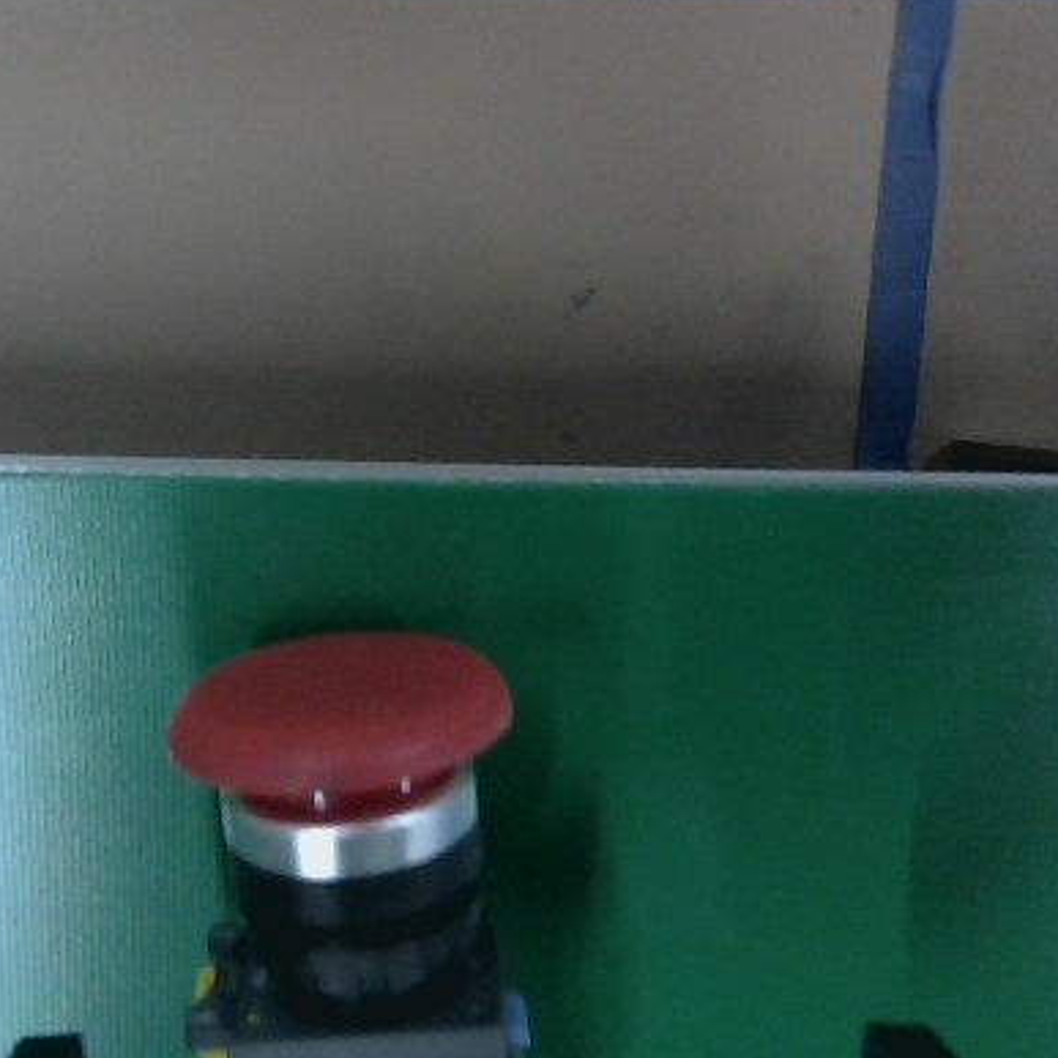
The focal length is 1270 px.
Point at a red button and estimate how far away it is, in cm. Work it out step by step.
Location: (332, 717)
Edge pixels: (174, 753), (509, 697)
Span in the image = √((509 - 174)² + (753 - 697)²) = 340 px
Actual span ≈ 4.0 cm
Depth = focal length × actual span / span in the image = 1270 × 4.0 / 340 = 14.9 cm
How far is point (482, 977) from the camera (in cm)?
15.0
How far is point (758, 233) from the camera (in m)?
0.222
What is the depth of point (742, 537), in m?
0.162
